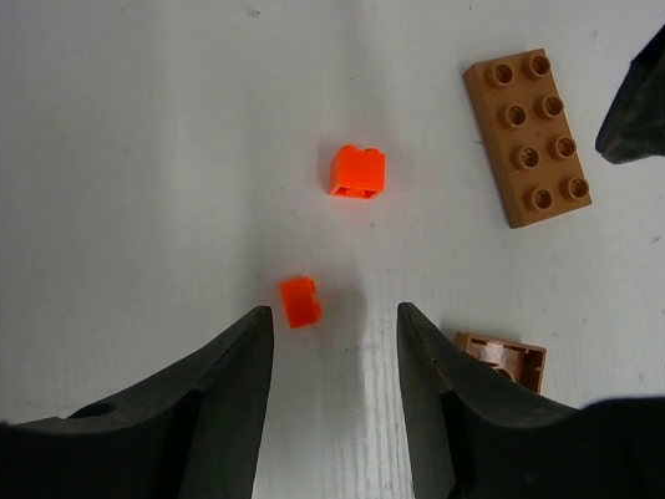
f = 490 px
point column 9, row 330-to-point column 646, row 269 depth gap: 0.04 metres.
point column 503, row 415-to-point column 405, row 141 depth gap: 0.11 metres.
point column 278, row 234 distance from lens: 0.17 metres.
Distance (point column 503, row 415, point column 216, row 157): 0.13 metres.
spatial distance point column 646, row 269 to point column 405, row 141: 0.11 metres.
